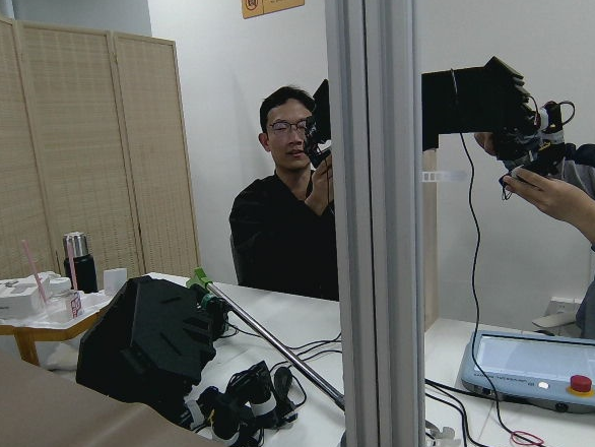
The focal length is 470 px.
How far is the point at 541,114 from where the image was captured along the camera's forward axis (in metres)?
0.913

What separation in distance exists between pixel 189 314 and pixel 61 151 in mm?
1407

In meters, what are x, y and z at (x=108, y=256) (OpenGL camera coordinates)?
(-0.871, -0.152, -2.143)

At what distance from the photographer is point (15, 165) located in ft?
5.716

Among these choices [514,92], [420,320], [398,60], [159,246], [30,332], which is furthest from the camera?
[159,246]

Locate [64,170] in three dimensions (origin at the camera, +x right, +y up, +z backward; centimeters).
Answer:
(-98.0, 22.4, -196.1)

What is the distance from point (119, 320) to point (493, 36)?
187.5 centimetres

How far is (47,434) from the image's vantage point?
587 mm

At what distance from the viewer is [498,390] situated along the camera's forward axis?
753 millimetres

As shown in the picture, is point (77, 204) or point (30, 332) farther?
point (77, 204)

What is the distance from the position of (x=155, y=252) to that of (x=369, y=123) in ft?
7.133

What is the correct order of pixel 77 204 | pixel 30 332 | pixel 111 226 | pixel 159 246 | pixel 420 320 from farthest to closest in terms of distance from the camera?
pixel 159 246 → pixel 111 226 → pixel 77 204 → pixel 30 332 → pixel 420 320

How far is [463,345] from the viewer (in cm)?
96.7

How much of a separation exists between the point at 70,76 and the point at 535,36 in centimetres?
191.6

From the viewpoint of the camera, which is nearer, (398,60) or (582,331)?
(398,60)

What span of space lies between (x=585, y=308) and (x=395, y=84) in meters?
1.012

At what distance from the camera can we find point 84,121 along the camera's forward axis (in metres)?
2.025

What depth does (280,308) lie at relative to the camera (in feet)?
4.050

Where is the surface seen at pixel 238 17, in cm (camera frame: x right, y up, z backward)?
(-33.6, 116.1, -266.2)

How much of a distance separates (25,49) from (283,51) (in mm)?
1254

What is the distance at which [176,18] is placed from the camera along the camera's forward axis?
9.514 ft

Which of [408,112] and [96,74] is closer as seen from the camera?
[408,112]

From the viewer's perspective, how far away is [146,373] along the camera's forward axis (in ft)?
2.321
